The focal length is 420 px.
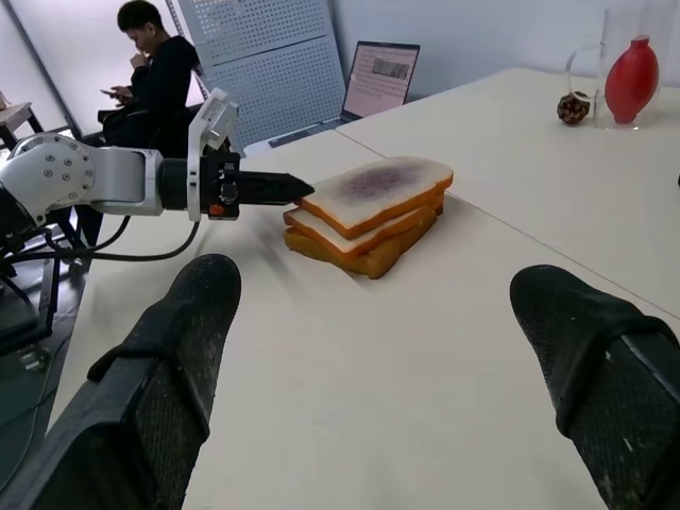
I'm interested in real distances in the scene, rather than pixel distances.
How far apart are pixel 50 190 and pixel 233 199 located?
14.5 centimetres

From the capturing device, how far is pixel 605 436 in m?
0.070

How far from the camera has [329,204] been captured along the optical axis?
0.391 meters

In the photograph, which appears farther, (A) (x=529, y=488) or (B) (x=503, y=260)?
(B) (x=503, y=260)

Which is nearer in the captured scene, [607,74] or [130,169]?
[130,169]

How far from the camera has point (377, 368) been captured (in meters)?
0.268

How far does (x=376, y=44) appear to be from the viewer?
1.129m

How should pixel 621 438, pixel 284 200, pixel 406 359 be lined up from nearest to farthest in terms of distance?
pixel 621 438, pixel 406 359, pixel 284 200

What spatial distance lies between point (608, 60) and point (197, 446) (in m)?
0.591

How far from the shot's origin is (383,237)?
362mm

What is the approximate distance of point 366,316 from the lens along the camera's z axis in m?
0.316

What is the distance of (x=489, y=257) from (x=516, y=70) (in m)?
0.634

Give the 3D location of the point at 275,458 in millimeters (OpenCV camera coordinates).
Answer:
(-32, 112, 229)

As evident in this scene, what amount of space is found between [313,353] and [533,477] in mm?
150

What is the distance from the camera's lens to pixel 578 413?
0.078 meters

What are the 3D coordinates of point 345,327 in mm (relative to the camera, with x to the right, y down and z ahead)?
(8, 54, 309)

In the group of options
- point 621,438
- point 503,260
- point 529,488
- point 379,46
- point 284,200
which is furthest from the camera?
point 379,46

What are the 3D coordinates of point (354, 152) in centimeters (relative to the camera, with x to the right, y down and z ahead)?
(2.9, -15.1, 62.3)

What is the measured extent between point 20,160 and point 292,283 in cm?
23.3

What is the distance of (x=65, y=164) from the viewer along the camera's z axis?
1.110ft

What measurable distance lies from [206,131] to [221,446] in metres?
0.282

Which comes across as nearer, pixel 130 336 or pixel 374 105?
pixel 130 336

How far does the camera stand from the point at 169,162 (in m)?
0.389
